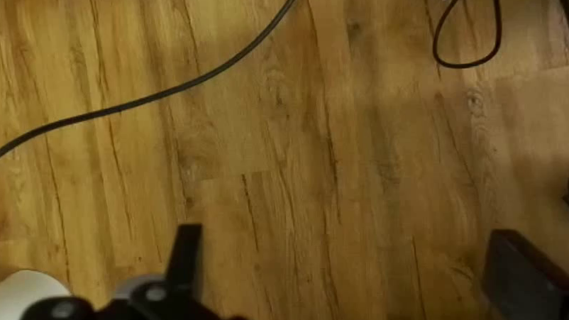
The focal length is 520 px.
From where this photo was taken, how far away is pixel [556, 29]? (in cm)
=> It's roughly 85.2 centimeters from the lens.
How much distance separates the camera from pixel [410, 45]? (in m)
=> I'd say 0.900 meters.
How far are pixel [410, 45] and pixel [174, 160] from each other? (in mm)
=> Best guess: 477 millimeters.
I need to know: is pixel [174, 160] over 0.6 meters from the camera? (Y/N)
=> Y.
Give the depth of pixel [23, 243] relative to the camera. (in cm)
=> Close to 108.8 centimeters.
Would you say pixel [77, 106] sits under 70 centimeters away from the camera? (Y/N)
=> N.
